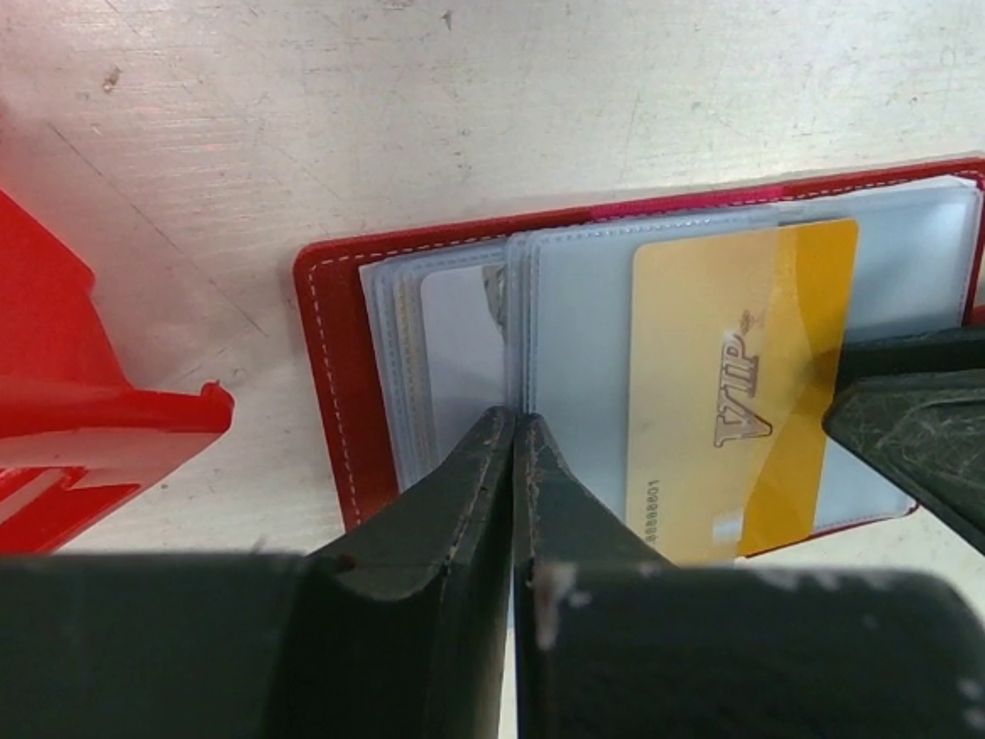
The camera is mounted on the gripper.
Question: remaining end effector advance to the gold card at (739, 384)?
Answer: 0.02m

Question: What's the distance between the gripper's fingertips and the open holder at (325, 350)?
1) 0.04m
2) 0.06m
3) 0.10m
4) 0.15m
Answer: 1

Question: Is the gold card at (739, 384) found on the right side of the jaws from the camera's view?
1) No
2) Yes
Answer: 2

